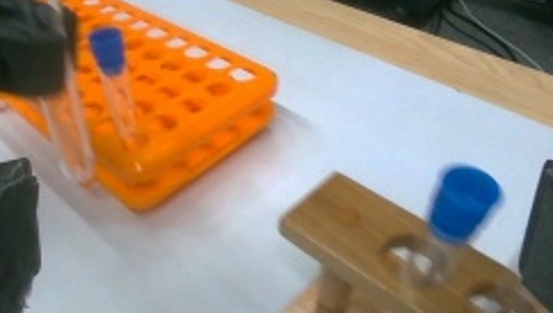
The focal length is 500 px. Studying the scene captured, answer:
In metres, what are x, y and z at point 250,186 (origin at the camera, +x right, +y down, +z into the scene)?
(-0.017, 0.019, 0.315)

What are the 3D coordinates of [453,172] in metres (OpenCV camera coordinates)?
(0.049, 0.004, 0.144)

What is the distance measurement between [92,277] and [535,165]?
275 mm

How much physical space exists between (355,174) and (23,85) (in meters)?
0.215

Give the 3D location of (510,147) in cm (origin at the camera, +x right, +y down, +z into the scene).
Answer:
(15.1, -0.6, 33.9)

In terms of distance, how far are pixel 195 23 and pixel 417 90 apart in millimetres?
218

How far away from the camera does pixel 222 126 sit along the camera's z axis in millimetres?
296

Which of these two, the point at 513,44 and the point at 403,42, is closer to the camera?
the point at 403,42

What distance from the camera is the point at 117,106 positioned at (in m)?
0.248

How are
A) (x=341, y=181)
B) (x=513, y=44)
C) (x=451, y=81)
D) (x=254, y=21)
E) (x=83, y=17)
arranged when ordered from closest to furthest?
(x=341, y=181)
(x=83, y=17)
(x=451, y=81)
(x=254, y=21)
(x=513, y=44)

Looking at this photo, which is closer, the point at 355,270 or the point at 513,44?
the point at 355,270

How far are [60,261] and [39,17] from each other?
0.170 metres

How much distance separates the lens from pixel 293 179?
12.59 inches

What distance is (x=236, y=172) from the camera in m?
0.324

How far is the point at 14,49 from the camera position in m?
0.146

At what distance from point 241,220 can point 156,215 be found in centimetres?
5.2

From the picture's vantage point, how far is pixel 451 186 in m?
0.144

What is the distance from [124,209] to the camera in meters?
0.300

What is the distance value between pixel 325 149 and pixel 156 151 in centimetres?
12.2

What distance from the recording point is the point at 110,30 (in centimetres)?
22.9

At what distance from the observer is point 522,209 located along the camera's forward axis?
0.300 meters

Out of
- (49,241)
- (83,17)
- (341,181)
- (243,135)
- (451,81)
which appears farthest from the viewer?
(451,81)

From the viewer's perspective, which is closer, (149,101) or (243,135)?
(149,101)
